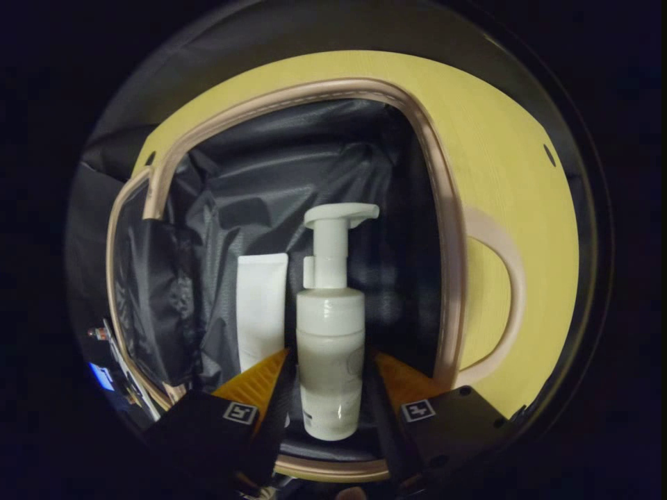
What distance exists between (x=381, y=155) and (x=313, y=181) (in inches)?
2.42

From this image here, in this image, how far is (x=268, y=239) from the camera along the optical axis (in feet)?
0.623

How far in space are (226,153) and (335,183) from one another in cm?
11.2

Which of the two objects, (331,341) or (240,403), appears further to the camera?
(331,341)

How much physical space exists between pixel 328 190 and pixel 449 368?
165 millimetres

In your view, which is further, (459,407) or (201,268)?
(201,268)

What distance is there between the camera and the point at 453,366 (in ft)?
0.295

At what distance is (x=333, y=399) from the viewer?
0.107 metres

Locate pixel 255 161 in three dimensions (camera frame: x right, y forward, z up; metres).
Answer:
(-0.073, 0.195, 0.098)

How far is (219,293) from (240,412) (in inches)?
6.28

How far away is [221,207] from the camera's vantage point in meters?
0.204

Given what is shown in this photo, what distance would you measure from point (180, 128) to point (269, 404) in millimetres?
408

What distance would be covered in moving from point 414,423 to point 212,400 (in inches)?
3.21

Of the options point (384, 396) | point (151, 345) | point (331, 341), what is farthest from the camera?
point (151, 345)

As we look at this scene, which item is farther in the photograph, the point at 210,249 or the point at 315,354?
the point at 210,249

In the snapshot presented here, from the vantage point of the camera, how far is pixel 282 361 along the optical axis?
0.386ft

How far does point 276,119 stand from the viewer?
0.151 metres

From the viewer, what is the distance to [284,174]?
19.1 cm

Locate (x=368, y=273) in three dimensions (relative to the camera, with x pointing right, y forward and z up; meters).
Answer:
(0.025, 0.161, -0.018)

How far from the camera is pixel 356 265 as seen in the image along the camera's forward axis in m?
0.164

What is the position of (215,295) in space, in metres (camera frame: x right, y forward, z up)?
(-0.116, 0.200, -0.049)

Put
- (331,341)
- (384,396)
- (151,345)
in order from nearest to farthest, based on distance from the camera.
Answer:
(384,396) → (331,341) → (151,345)

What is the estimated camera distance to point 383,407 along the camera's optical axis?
0.244 feet
